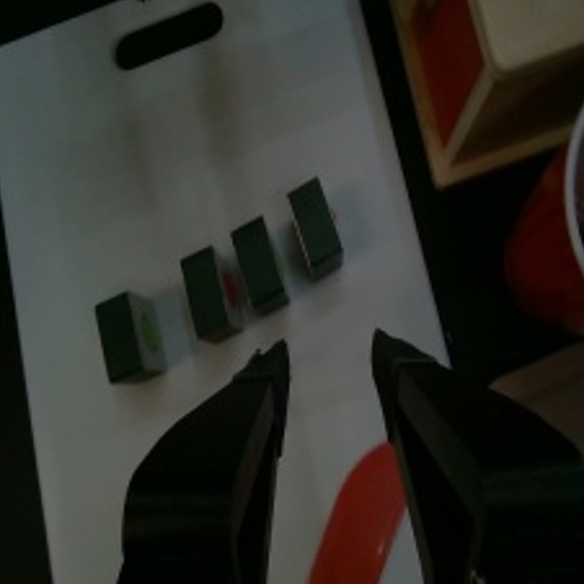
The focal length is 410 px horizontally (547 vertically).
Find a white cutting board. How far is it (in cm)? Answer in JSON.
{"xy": [109, 177], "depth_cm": 27.8}
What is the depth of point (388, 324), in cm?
25.9
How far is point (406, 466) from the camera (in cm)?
11.6
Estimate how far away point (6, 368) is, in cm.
26.7
